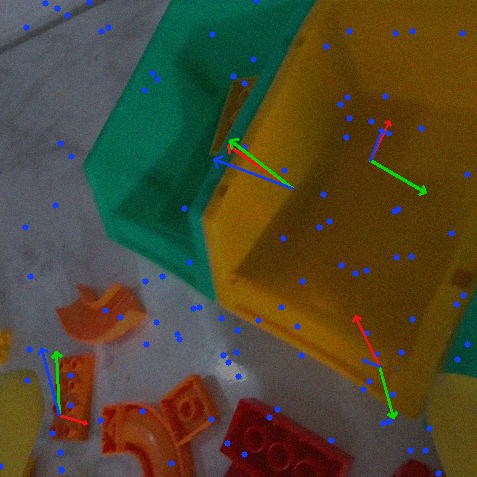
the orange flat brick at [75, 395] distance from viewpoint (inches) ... 11.9
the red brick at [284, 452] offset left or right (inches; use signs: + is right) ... 1.0
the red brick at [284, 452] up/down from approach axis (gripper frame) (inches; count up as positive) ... -4.5
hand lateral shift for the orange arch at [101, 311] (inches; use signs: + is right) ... -4.2
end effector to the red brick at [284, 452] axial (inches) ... 2.8
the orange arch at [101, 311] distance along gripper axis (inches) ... 7.5
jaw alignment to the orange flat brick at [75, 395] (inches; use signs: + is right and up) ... (-4.9, -6.4)
